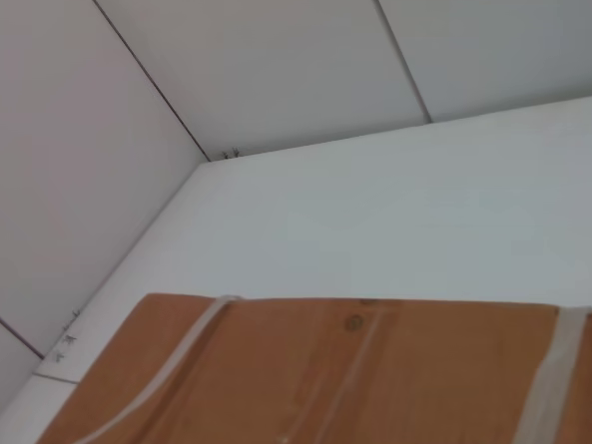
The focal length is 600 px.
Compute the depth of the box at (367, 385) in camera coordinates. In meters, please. Close to 0.416 meters.
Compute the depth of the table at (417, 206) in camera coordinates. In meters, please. Close to 0.562 meters.
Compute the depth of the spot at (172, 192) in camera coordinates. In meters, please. Close to 0.883 meters.
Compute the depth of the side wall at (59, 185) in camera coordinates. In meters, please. Close to 0.747 meters.
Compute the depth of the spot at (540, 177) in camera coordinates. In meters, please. Close to 0.505 meters.
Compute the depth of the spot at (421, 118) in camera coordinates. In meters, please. Close to 0.679 meters.
